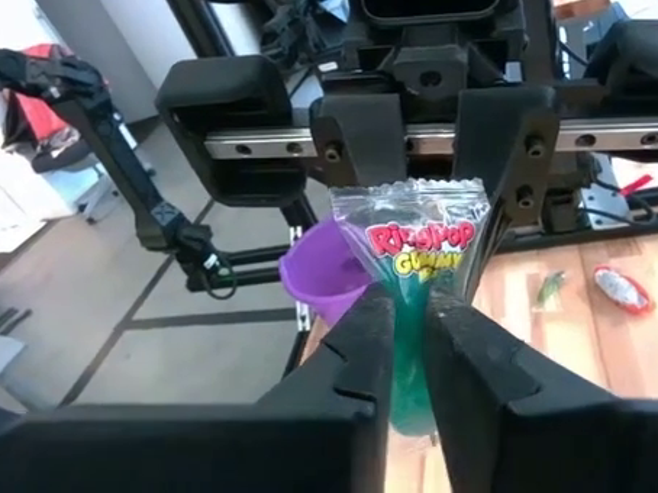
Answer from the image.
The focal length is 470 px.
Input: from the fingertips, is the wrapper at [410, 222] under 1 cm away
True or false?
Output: False
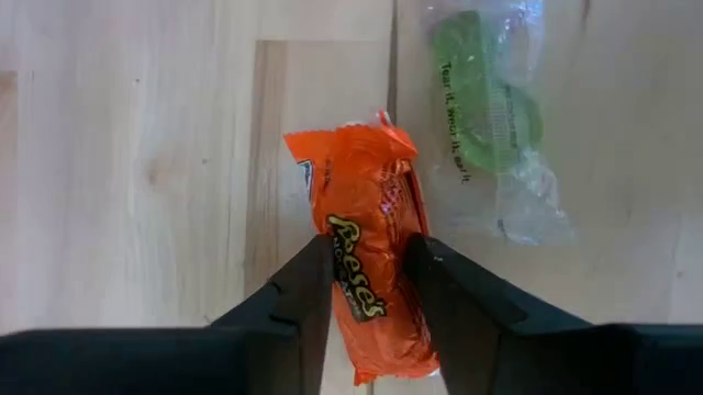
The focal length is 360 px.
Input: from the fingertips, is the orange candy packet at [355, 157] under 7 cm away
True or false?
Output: True
